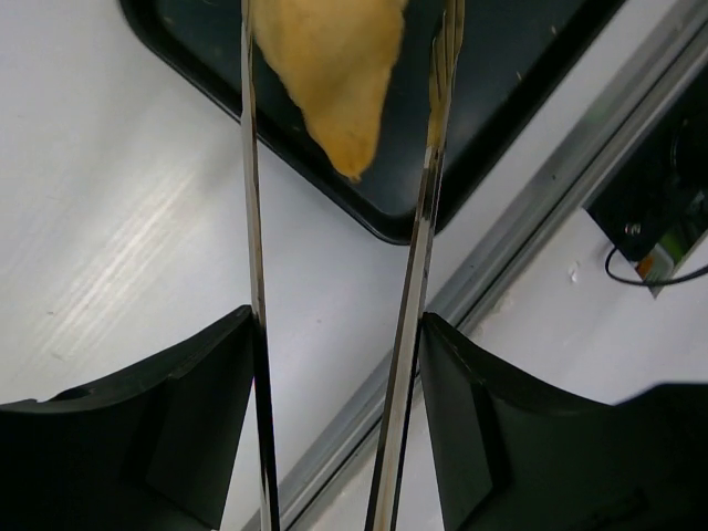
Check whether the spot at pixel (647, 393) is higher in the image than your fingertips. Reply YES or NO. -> NO
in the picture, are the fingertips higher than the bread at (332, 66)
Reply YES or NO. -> NO
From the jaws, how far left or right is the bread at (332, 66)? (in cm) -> left by 0.7 cm
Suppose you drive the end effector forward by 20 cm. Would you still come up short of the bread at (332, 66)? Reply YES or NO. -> NO
